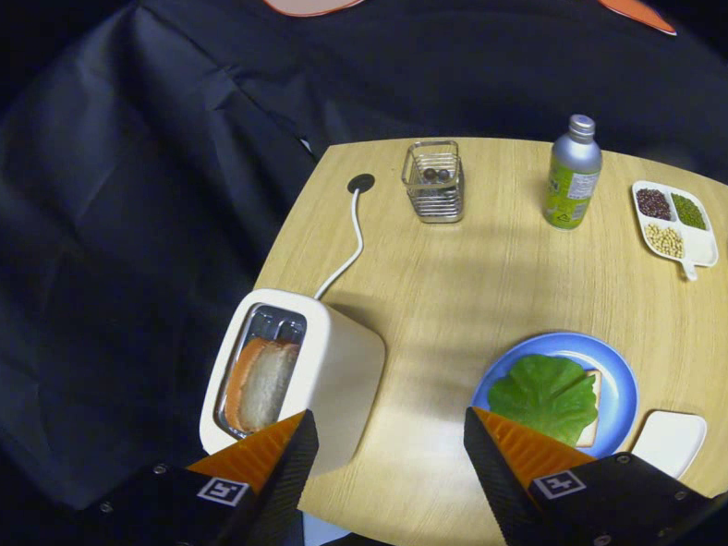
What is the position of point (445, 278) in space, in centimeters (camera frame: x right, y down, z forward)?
(11.3, 0.8, 40.9)

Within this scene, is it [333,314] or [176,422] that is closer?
[333,314]

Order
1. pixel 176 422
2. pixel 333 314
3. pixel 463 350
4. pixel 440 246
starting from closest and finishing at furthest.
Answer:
pixel 333 314, pixel 463 350, pixel 440 246, pixel 176 422

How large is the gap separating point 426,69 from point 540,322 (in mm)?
587

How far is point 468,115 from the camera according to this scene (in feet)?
1.858

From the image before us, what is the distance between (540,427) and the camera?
0.242 m

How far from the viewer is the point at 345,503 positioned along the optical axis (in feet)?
0.987

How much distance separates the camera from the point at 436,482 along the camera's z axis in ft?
0.912

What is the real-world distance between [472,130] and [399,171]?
0.828 feet

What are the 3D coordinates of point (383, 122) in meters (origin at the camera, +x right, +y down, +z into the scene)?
(0.046, -0.483, 0.749)

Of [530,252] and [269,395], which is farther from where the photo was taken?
[530,252]

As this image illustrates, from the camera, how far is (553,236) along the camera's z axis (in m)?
0.368

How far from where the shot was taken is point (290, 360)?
24.8 centimetres

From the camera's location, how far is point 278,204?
965 millimetres

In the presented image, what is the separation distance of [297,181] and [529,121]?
2.379ft

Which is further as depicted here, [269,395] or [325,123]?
[325,123]

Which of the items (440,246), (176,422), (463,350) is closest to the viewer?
(463,350)

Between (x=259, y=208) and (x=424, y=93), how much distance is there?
24.07 inches

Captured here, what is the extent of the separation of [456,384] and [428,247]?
0.756ft

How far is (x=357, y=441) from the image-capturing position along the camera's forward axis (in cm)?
33.3

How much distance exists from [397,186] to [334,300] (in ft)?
0.864

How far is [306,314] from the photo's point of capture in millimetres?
263

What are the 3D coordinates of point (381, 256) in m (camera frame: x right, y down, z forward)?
(0.026, -0.030, 0.469)
